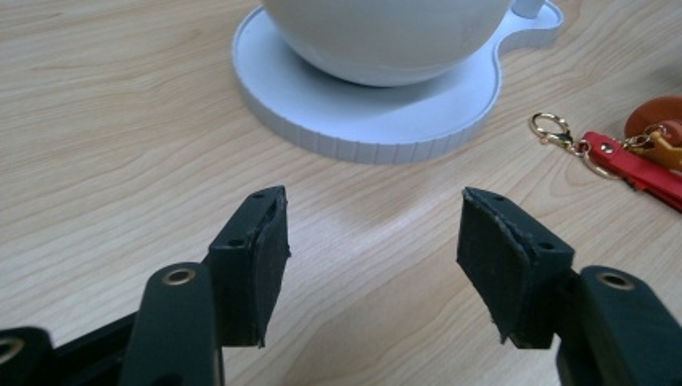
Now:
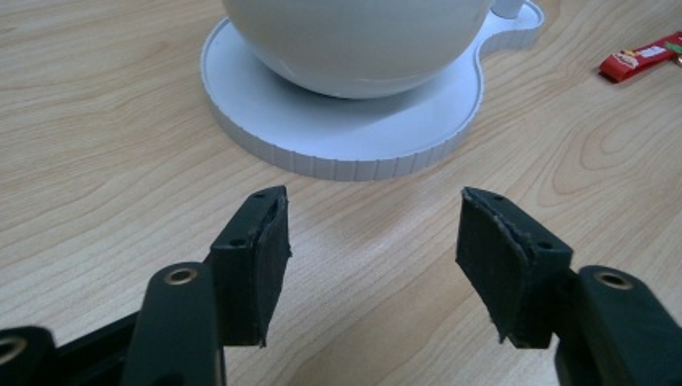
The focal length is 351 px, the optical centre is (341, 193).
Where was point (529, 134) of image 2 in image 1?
[545, 128]
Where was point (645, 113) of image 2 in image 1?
hidden
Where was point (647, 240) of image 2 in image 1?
[657, 232]
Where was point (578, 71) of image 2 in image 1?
[595, 71]
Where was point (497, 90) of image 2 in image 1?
[514, 86]
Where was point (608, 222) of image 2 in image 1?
[619, 214]
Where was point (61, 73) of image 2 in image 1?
[103, 55]
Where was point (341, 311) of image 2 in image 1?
[359, 281]
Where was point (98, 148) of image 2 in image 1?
[136, 124]
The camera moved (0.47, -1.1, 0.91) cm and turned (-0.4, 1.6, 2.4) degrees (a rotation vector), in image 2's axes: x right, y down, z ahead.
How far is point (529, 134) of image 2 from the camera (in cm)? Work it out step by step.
Match in image 1: (545, 128)
Lens distortion: small
With the camera's turn undone = (545, 128) rotated by (0.4, -1.6, -2.4) degrees = (529, 118)
Shift in y = 118 − 134 = -16 px
Pixels from centre = 118 − 193 = -75 px
Depth = (focal length × move down − pixels from centre × move ahead) ÷ shift = (351 × (-1.1) − (-75) × 0.91) ÷ (-16) = (-386.1 − (-68.25)) ÷ (-16) = -317.85 ÷ (-16) = 19.9 cm
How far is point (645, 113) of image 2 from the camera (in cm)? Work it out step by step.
Match in image 1: hidden, so can't triangulate
Depth ≈ 22.7 cm
